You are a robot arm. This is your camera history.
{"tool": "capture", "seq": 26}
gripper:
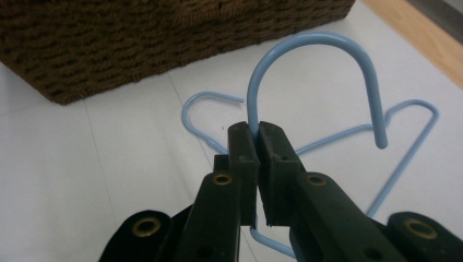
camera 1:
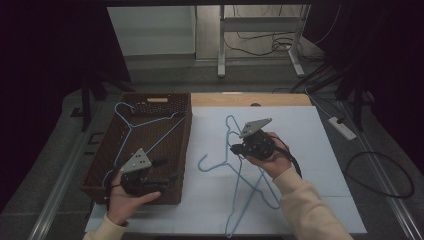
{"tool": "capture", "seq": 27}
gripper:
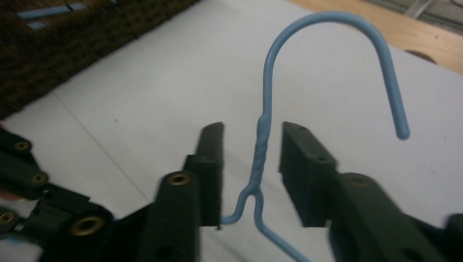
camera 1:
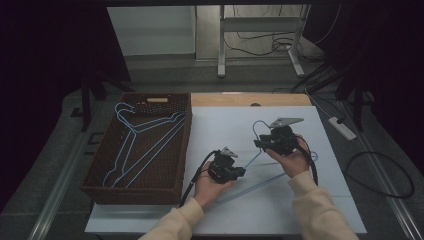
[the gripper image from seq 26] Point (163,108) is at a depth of 24.7 cm.
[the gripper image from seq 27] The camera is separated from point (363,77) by 25.0 cm.
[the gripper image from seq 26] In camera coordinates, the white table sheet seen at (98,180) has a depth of 21.1 cm.
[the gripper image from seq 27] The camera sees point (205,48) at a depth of 28.5 cm.
